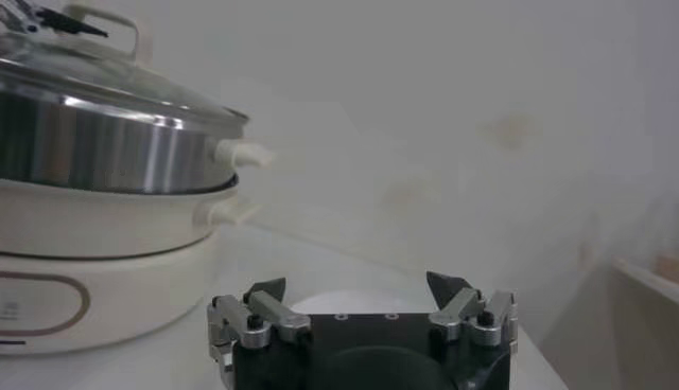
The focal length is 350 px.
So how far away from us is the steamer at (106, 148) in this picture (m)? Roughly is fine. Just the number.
0.25
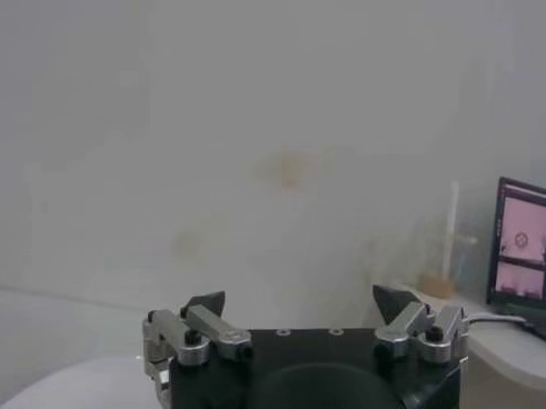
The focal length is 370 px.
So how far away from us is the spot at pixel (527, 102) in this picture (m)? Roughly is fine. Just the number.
0.79
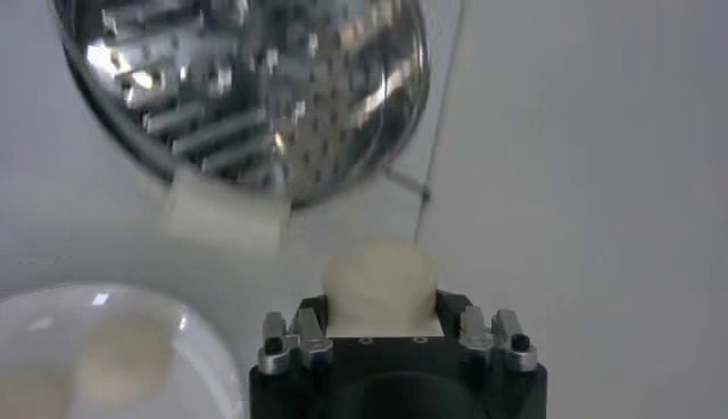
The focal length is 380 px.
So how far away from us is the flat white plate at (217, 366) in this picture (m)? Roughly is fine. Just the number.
0.43
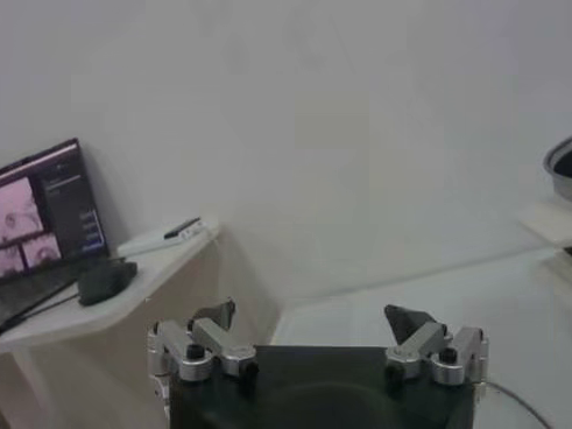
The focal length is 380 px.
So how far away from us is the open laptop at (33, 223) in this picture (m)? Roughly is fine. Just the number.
0.86
